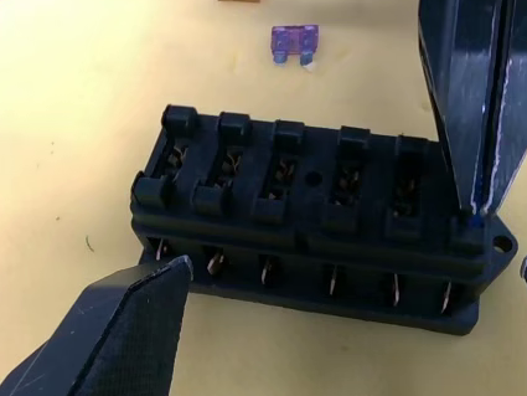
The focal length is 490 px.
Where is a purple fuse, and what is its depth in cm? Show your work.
Position in the image: (289, 39)
Endpoints: (272, 45), (316, 45)
Size in the image = 316 - 272 = 44 px
True size ≈ 1.9 cm
Distance from the camera = focal length × true size / size in the image = 490 × 1.9 / 44 = 21.2 cm
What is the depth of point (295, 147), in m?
0.140
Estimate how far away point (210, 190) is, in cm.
13.3
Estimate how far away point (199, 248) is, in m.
0.146
